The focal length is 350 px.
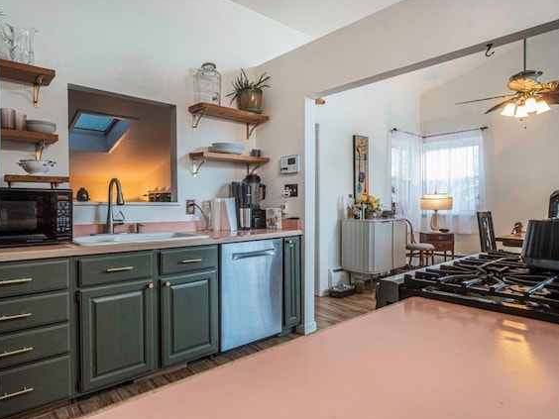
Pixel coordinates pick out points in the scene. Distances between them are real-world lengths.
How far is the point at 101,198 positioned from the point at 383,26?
4.16 metres

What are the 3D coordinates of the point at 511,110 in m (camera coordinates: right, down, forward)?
(2.19, -0.93, 3.45)

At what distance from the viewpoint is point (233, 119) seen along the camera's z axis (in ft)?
10.6

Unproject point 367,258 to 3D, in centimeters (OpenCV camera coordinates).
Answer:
(107, 60, 435)

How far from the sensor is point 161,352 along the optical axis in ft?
6.94

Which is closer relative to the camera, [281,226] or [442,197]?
[281,226]

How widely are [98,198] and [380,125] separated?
165 inches

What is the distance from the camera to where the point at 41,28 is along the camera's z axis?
2.23 m

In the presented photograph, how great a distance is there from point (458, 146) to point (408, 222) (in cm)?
153

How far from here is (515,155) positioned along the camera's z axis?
519 centimetres

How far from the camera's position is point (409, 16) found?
7.56ft

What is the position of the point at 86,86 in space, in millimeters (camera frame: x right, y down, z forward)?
(-1344, -854, 2417)

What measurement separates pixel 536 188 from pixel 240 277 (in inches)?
182

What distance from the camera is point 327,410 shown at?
18.3 inches

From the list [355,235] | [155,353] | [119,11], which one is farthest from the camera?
[355,235]

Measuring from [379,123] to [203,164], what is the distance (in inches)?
125

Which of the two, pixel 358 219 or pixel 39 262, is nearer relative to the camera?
pixel 39 262

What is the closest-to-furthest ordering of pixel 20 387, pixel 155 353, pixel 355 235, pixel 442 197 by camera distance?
pixel 20 387
pixel 155 353
pixel 355 235
pixel 442 197

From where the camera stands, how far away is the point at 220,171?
3.20m

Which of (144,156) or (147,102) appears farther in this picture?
(144,156)

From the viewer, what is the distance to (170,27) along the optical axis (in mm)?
2871

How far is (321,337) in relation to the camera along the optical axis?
71 cm

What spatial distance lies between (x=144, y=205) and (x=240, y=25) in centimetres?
194
